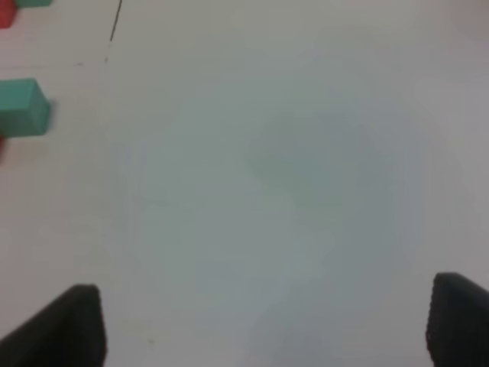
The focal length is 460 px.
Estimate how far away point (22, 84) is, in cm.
45.6
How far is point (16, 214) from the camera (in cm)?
41.6
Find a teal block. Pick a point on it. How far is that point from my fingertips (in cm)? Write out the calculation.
Where the fingertips would meet: at (255, 300), depth ~ 12.0 cm
Teal block: at (23, 107), depth ~ 44.0 cm
Forward = object depth - fingertip depth = 44.0 - 12.0 = 32.0 cm
Right of the fingertips ~ -21.1 cm
Down from the fingertips ~ -10.2 cm
Total distance = sqrt(forward**2 + right**2 + down**2) = sqrt(32.0**2 + (-21.1)**2 + (-10.2)**2) = 39.7 cm
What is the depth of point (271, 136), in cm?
46.4
